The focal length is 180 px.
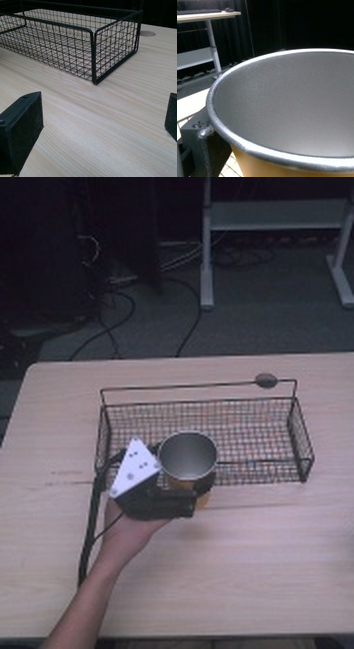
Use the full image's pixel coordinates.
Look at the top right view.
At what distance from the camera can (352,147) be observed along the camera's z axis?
0.081m

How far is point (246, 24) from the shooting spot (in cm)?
251.4

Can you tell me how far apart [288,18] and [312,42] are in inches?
12.64

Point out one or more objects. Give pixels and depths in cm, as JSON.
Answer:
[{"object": "cup", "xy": [328, 113], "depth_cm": 8.8}]

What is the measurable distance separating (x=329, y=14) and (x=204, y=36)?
142.5 centimetres

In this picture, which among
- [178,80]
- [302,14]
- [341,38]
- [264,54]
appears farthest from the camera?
[178,80]

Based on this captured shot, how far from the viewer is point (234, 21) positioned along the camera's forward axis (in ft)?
8.033

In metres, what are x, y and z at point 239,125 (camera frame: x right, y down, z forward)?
(-0.010, 0.015, 0.078)

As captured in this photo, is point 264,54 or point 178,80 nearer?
point 264,54

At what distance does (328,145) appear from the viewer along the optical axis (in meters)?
0.090

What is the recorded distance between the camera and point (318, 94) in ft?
0.296

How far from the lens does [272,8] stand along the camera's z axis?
153.8 centimetres

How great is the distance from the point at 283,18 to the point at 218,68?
3.050 feet

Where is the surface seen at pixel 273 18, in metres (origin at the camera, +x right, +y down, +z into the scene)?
(0.072, -0.596, 1.577)

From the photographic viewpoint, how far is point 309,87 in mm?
92

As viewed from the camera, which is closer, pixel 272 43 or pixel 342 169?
pixel 342 169

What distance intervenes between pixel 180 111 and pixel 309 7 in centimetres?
131.2

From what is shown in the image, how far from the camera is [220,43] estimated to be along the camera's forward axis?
2.452 m
